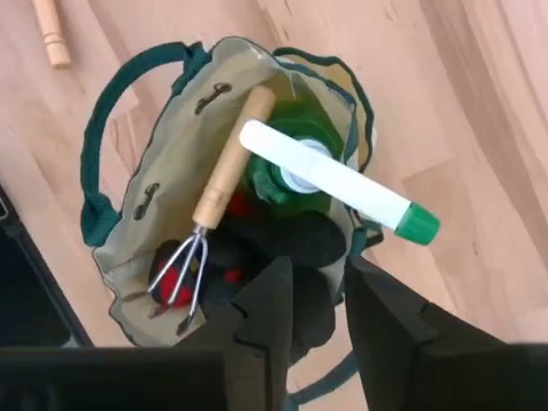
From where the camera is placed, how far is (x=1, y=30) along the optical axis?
36.6 cm

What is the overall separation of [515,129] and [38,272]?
498mm

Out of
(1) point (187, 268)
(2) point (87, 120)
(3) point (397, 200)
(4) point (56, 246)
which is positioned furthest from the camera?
(4) point (56, 246)

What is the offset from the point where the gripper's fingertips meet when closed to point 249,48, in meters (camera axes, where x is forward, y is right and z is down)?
(0.071, -0.026, -0.095)

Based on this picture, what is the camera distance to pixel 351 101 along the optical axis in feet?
0.559

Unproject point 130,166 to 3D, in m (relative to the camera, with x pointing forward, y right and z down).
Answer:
(0.367, -0.140, -0.039)

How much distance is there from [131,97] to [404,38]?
24.6 centimetres

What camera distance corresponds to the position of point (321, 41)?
301mm

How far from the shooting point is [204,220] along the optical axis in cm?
22.6

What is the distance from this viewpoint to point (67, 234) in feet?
1.324

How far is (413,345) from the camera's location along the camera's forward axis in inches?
2.39

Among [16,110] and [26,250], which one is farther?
[26,250]

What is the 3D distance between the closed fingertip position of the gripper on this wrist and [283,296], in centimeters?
3.1

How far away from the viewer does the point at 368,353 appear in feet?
0.274

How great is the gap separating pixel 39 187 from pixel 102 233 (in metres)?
0.247

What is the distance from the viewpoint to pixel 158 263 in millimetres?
253

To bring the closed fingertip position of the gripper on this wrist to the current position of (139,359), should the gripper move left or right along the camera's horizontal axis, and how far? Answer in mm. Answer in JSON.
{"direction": "left", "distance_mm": 27}

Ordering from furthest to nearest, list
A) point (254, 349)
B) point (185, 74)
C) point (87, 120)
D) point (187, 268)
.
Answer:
point (87, 120), point (187, 268), point (185, 74), point (254, 349)

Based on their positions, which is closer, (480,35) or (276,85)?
(276,85)

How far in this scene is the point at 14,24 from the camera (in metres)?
0.362

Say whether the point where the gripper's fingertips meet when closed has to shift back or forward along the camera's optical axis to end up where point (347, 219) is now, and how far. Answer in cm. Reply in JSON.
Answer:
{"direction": "forward", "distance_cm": 7.7}

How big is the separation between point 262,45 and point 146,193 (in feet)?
0.544

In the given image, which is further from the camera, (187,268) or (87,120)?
(87,120)

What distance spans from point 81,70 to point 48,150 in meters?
0.091

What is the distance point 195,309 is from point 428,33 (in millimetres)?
267

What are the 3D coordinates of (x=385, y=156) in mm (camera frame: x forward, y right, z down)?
(310, 94, -41)

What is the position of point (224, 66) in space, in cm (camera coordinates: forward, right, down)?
(19.5, -2.6, -7.3)
